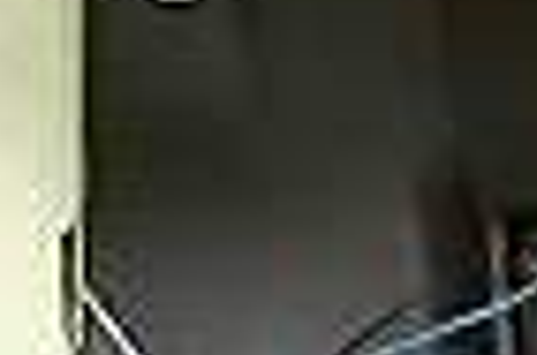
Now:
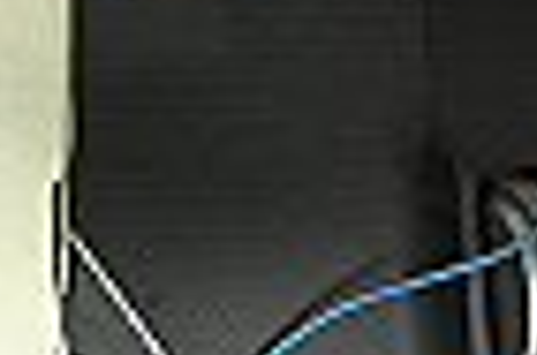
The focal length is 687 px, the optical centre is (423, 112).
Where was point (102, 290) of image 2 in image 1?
[117, 350]
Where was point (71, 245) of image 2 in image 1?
[87, 304]
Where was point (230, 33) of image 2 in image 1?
[247, 72]
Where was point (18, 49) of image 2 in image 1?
[21, 65]
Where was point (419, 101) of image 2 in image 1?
[443, 143]
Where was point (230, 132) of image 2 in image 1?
[248, 177]
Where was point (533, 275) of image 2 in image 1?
out of view
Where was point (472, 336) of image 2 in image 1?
out of view
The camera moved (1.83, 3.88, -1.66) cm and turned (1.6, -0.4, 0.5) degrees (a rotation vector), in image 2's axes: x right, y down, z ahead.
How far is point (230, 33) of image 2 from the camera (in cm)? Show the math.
Same point in image 1: (247, 72)
Lens distortion: small
Corrected for the turn = (247, 72) rotated by (-1.6, 0.4, -0.5) degrees = (252, 93)
Disparity in y = 93 - 33 = 60 px
Pixels from centre = 93 - 112 = -19 px
Depth = (focal length * move down - pixels from centre * move ahead) / disparity = (687 * 3.88 - (-19) * (-1.66)) / 60 = (2665.56 - 31.54) / 60 = 2634.02 / 60 = 43.9 cm
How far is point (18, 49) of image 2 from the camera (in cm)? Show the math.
Same point in image 1: (21, 65)
Lens distortion: small
Corrected for the turn = (21, 65) rotated by (-1.6, 0.4, -0.5) degrees = (28, 88)
Disparity in y = 88 - 49 = 39 px
Pixels from centre = 88 - 112 = -24 px
Depth = (focal length * move down - pixels from centre * move ahead) / disparity = (687 * 3.88 - (-24) * (-1.66)) / 39 = (2665.56 - 39.84) / 39 = 2625.72 / 39 = 67.3 cm
